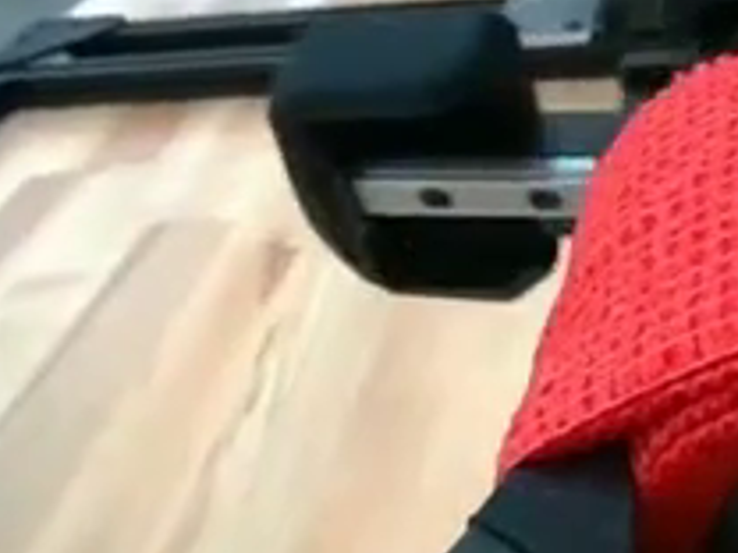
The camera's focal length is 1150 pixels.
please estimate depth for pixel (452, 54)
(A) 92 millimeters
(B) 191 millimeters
(B)
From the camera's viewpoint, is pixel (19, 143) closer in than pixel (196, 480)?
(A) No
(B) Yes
(A)
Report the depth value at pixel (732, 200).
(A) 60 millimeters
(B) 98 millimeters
(B)
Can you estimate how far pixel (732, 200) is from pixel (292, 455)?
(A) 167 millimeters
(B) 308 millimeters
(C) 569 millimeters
(B)
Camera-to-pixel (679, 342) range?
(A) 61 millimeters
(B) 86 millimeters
(B)
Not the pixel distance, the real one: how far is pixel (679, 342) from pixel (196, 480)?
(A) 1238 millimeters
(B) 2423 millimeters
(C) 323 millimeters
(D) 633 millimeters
(C)
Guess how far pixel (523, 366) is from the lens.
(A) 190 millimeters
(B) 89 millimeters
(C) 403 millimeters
(C)
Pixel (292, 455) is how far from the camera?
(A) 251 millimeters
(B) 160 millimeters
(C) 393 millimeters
(C)
